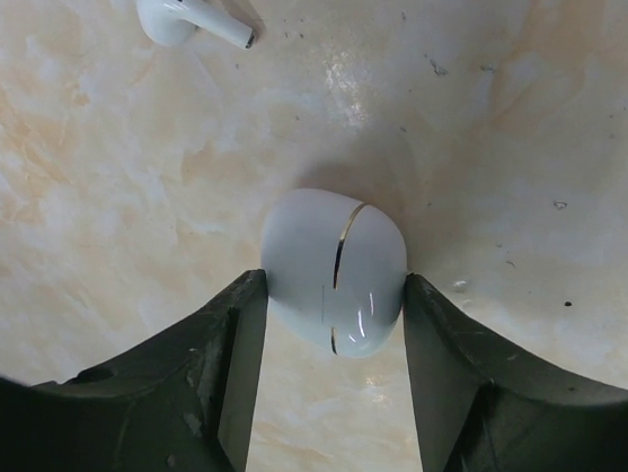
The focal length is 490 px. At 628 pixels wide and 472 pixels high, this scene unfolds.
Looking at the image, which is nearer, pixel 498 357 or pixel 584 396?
pixel 584 396

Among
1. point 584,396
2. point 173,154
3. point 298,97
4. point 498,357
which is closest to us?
point 584,396

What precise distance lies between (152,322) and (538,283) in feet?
0.57

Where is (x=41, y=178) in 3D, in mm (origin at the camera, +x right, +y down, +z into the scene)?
(-114, -24, 207)

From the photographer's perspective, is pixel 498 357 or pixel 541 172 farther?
pixel 541 172

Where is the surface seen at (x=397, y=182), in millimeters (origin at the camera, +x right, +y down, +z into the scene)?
(24, -15, 137)

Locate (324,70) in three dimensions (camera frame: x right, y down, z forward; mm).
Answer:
(3, -44, 128)

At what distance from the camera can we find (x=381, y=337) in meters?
0.15

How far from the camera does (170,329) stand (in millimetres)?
101

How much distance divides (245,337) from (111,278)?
13.6 centimetres

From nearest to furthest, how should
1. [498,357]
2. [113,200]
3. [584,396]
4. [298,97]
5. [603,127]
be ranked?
[584,396], [498,357], [603,127], [298,97], [113,200]

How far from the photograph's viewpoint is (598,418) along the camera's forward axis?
0.04 metres

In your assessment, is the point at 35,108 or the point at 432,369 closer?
the point at 432,369

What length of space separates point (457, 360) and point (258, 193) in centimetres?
9.6

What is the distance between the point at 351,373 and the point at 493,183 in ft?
0.33

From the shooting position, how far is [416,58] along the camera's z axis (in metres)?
0.12

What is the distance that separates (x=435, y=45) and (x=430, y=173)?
1.33 inches

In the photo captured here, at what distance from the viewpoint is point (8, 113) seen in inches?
7.56

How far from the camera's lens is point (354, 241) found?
13.7 centimetres

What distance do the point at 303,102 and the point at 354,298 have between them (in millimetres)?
57

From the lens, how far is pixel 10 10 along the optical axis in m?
0.16

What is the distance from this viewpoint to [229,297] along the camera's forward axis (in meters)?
0.12

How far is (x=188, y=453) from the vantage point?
7.5 cm
